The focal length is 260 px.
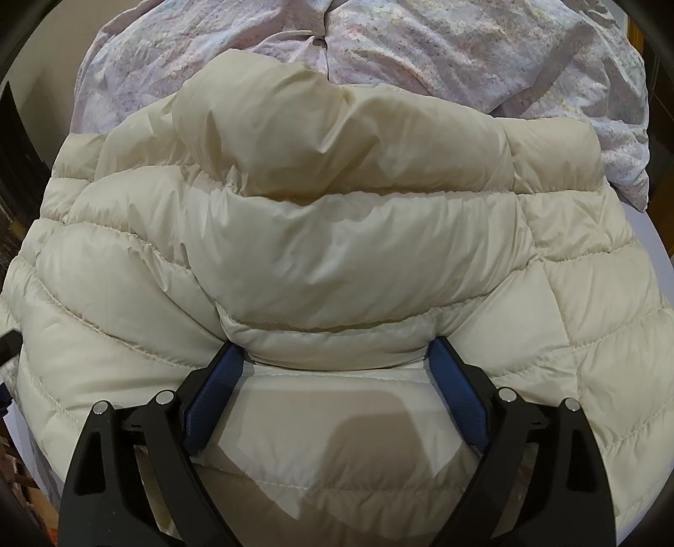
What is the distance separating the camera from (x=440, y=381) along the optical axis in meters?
0.093

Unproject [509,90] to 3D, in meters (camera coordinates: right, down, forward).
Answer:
(0.198, -0.209, 0.189)

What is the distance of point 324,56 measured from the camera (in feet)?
0.760

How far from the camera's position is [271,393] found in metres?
0.091

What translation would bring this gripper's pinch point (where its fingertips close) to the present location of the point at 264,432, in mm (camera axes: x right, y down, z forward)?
(-25, 17, -56)

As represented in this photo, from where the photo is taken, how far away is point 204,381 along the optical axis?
7.3cm

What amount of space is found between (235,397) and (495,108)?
37.2 cm

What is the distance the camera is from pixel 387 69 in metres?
0.207

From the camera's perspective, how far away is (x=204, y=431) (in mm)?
63

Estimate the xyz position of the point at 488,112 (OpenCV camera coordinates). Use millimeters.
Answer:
(183, -193, 227)

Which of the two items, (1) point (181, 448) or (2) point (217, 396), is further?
(2) point (217, 396)

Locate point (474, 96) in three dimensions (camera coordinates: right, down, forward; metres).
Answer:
(0.159, -0.203, 0.213)

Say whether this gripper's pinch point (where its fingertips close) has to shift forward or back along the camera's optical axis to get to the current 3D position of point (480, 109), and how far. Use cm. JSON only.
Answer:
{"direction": "forward", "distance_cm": 9.7}

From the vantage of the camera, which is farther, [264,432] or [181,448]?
[264,432]

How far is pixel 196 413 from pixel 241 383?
1.36 inches

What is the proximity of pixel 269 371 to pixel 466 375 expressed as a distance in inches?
3.11

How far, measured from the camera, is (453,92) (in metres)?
0.216

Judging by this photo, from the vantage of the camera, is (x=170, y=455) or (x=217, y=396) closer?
(x=170, y=455)

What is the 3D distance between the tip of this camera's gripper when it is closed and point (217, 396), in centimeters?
6.8

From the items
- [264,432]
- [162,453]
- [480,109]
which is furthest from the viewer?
[480,109]

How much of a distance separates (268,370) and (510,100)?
358 millimetres

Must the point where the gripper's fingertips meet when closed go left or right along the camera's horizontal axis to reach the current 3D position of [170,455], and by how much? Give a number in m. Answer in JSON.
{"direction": "left", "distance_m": 0.041}

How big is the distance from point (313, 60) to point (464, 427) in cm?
35.1

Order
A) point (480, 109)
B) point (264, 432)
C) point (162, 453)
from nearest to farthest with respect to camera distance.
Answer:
point (162, 453) < point (264, 432) < point (480, 109)

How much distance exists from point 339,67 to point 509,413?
1.056ft

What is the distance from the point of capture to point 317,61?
23.2 cm

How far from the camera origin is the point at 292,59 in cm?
22.1
